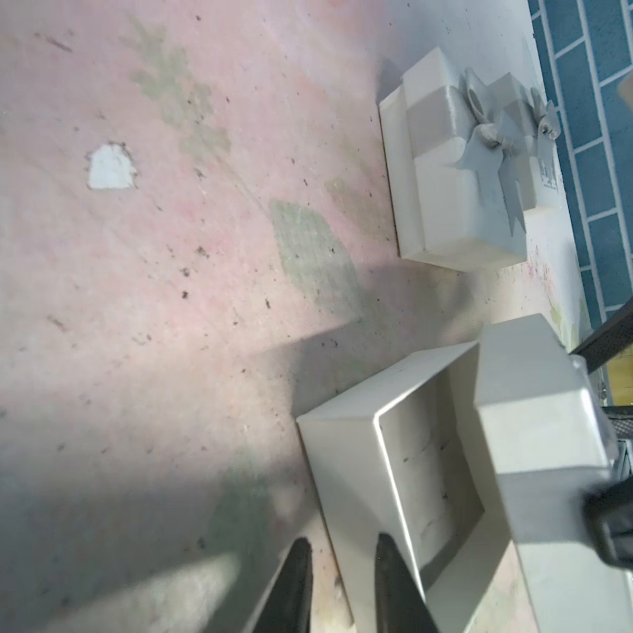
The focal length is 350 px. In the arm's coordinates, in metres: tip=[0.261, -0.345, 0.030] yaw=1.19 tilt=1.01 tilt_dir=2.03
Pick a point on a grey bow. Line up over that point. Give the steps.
Grey bow: pixel (489, 134)
Spot straight below the gripper: (310, 530)
Gap right in the image ~ 0.062 m
Gap up in the image ~ 0.140 m
Image right, in the arm's axes = (cos(yaw), sin(yaw)) = (cos(1.19), sin(1.19)) = (0.372, 0.928)
Image up, in the arm's axes = (-sin(yaw), cos(yaw)) = (-0.928, 0.372)
Move = gap right * image right + gap up * image up = 0.062 * (0.372, 0.928) + 0.140 * (-0.928, 0.372) = (-0.107, 0.110) m
Target = tip + move = (0.261, -0.345) + (-0.107, 0.110) = (0.154, -0.235) m
Length of the move = sqrt((-0.107)**2 + 0.110**2) = 0.153 m
Lined up to begin with (within 0.02 m)? 0.153 >= 0.02, so no
